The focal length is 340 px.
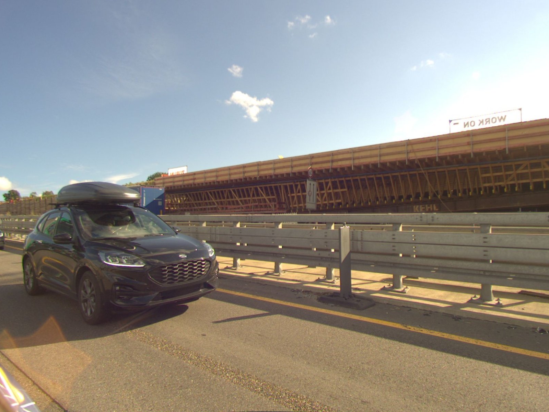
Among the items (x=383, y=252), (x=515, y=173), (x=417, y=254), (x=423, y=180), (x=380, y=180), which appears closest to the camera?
(x=417, y=254)

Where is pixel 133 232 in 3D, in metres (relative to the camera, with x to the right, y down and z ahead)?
(-2.55, 0.46, 6.17)

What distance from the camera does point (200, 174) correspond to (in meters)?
34.4

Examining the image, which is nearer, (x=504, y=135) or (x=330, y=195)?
(x=504, y=135)

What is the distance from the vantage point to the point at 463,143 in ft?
64.3

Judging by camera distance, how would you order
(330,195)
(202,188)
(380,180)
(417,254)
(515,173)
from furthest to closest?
(202,188) > (330,195) > (380,180) > (515,173) > (417,254)

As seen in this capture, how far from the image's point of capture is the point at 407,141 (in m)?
21.6

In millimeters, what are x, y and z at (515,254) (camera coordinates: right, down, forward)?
(3309, 648, 4724)

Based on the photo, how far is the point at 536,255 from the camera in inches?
180

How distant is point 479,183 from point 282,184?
48.5ft

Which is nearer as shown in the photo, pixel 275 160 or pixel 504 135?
pixel 504 135

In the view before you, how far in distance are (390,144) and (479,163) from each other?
5148 mm

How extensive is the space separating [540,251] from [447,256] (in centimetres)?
113

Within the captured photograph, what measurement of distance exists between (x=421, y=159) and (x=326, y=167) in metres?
6.58

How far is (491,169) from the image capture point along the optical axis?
2044 centimetres

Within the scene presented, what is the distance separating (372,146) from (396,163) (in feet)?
6.27

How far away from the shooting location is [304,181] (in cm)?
2812

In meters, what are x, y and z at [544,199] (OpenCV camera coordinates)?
(15.22, -0.34, 19.48)

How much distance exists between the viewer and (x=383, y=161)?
73.5 feet

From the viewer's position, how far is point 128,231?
682 cm

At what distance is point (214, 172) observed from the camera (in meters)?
33.0

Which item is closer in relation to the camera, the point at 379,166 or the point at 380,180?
the point at 379,166

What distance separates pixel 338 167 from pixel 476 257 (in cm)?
1981
